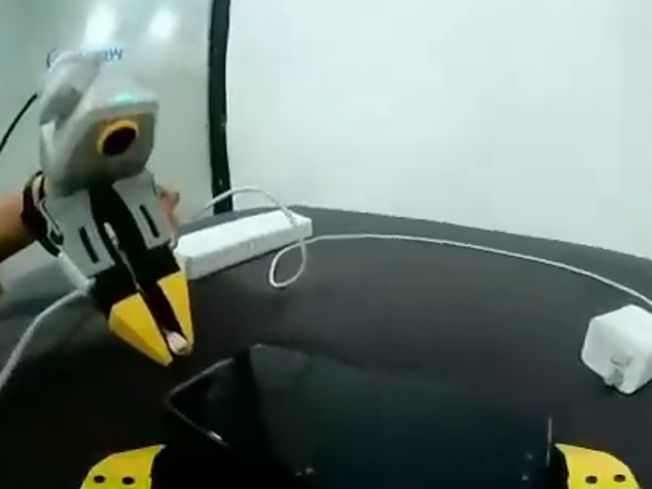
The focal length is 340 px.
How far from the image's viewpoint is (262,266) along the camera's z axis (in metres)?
0.367

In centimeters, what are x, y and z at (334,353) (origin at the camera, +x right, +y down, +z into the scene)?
(0.4, 6.2, 18.4)

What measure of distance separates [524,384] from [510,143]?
1.446ft

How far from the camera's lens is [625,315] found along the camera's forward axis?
13.3 centimetres

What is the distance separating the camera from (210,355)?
0.189 m

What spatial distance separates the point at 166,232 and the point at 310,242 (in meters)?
0.263

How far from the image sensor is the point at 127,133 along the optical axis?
0.165 meters

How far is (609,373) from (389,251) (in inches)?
11.41

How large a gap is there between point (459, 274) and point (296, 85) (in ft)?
2.117

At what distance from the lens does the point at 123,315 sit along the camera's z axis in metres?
0.167

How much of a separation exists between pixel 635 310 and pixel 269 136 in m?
0.860

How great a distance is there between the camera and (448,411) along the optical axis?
0.329ft

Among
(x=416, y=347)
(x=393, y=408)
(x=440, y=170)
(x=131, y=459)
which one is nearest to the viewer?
(x=131, y=459)

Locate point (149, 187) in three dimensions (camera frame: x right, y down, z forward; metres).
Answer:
(-0.128, -0.045, 0.219)

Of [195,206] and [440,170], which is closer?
[440,170]

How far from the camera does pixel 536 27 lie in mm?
374

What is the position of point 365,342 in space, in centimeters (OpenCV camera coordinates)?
(2.3, 5.8, 19.4)

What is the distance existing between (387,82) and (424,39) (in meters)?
0.114

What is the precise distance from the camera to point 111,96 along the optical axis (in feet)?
0.481

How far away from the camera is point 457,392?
4.36 inches

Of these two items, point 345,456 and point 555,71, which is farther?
point 555,71

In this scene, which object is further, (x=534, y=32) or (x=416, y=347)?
(x=534, y=32)

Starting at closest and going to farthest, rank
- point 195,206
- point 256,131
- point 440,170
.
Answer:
point 440,170, point 256,131, point 195,206
